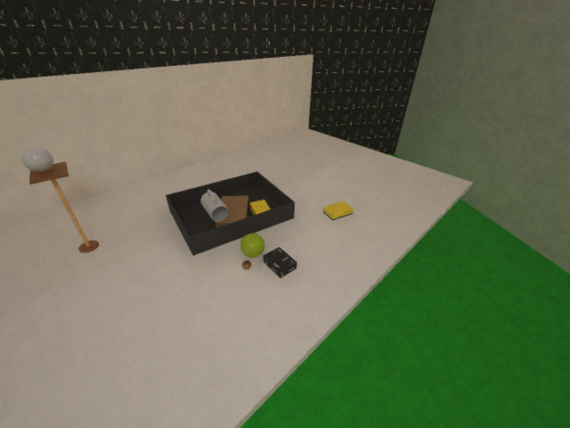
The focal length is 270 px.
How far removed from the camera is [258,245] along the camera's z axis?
2.771ft

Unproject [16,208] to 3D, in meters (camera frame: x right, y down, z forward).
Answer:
(-0.998, -0.022, 1.008)

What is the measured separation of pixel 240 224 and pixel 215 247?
0.382 feet

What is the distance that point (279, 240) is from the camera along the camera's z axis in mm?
955

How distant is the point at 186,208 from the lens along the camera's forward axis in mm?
1103

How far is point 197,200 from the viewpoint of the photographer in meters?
1.13

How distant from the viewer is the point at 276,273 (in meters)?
0.82

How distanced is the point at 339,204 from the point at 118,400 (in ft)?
2.92

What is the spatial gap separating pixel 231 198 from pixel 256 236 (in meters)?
0.31

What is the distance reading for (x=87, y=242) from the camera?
89.3 cm

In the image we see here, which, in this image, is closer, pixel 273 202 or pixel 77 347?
pixel 77 347

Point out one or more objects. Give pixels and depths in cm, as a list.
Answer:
- box [280,262]: 82.5 cm
- sponge [337,210]: 106.5 cm
- ball [36,159]: 70.4 cm
- mug [214,203]: 95.3 cm

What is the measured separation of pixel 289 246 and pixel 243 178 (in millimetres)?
428

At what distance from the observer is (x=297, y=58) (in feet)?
5.34

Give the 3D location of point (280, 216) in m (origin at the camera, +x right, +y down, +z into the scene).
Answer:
(-0.018, 0.008, 1.015)

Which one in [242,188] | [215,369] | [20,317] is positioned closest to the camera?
[215,369]

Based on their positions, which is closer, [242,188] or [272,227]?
[272,227]

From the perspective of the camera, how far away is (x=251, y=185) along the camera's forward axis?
48.88 inches
